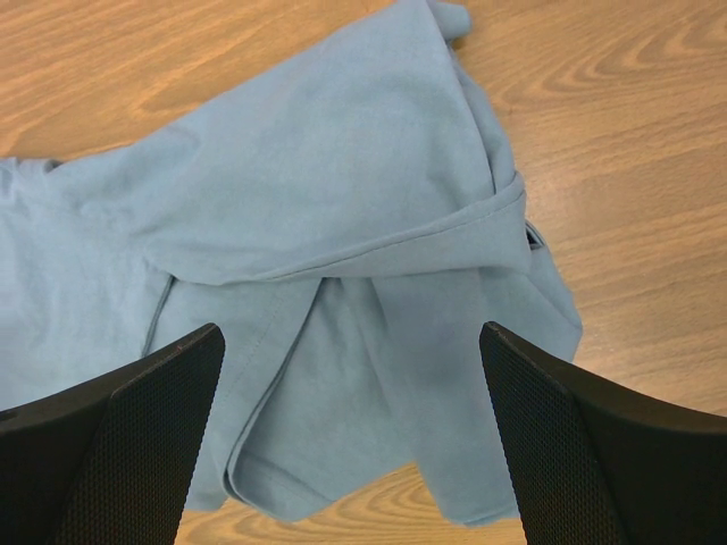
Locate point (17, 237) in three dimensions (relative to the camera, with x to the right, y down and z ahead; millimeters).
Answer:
(-233, -25, 294)

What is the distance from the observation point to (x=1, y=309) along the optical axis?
30.0 centimetres

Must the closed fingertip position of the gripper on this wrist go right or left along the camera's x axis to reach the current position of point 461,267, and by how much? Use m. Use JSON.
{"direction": "right", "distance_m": 0.047}

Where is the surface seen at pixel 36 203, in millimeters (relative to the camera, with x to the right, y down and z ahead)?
(-214, -46, 286)

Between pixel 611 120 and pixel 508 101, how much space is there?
57 mm

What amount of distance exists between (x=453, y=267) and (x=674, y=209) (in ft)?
0.470

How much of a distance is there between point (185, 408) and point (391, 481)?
0.613 feet

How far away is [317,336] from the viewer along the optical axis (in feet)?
0.789

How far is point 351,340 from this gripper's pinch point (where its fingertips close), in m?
0.091

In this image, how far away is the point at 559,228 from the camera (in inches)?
9.83

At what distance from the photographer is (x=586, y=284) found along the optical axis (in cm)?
24.9

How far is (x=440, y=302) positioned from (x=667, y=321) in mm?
137

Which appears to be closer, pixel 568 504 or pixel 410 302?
pixel 568 504

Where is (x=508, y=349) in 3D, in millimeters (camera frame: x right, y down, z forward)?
(39, 20, 121)

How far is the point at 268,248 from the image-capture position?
0.233 meters

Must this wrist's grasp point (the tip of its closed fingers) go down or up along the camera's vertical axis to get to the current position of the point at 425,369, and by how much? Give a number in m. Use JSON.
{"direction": "down", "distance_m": 0.026}

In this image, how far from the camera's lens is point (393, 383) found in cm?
22.2

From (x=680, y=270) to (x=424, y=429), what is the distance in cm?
16.5

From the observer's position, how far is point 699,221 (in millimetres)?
238

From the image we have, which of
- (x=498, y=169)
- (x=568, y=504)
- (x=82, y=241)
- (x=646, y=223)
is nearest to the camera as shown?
(x=568, y=504)

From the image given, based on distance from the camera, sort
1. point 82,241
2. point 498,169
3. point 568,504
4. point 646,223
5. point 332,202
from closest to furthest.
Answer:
point 568,504, point 498,169, point 332,202, point 646,223, point 82,241

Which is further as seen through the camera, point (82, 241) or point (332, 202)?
point (82, 241)

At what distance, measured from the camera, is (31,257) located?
0.292 m

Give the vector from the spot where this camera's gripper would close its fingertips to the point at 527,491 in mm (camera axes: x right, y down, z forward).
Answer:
(45, 33, -41)

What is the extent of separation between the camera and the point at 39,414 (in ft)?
0.253

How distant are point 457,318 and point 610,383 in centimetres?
11.5

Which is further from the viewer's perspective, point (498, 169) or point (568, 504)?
point (498, 169)
